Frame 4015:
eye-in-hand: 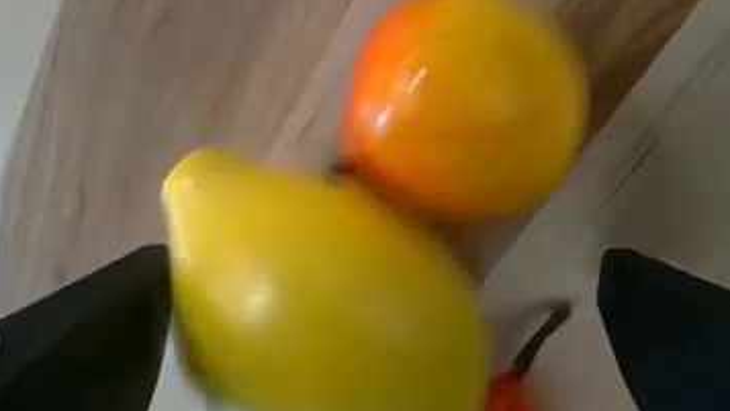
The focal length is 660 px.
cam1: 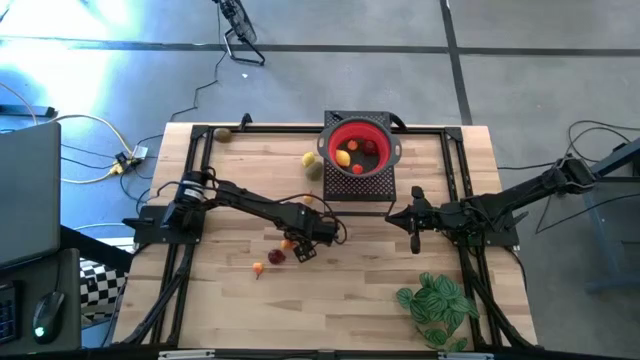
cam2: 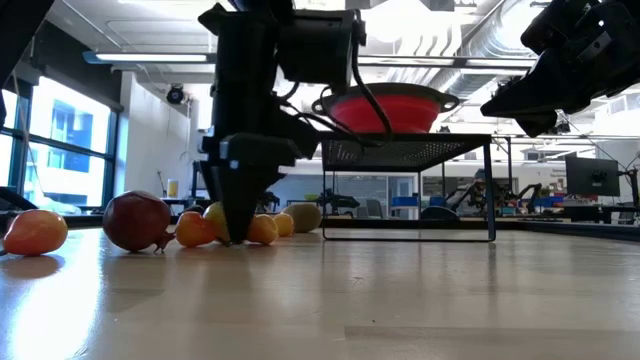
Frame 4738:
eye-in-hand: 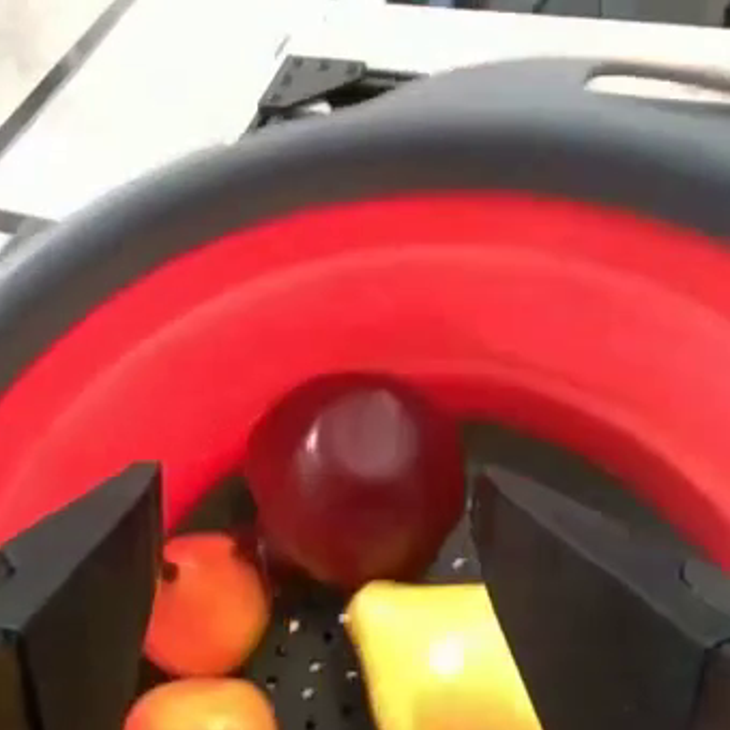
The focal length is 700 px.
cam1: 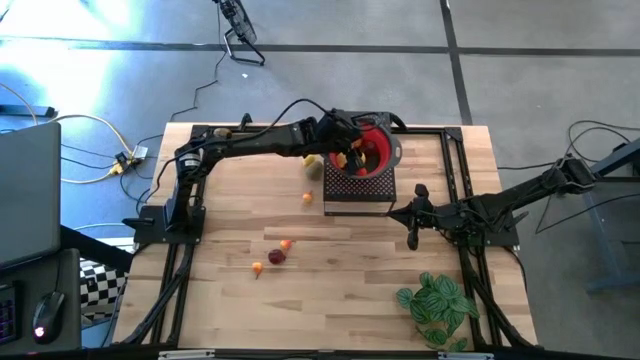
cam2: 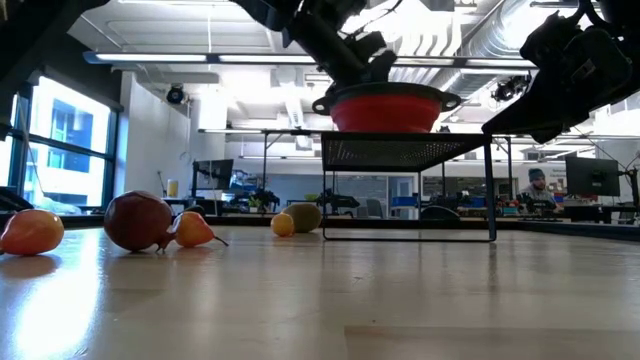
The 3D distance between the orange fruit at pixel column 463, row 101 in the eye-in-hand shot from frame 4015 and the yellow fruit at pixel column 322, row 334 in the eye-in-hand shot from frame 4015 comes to thirty-five millimetres.
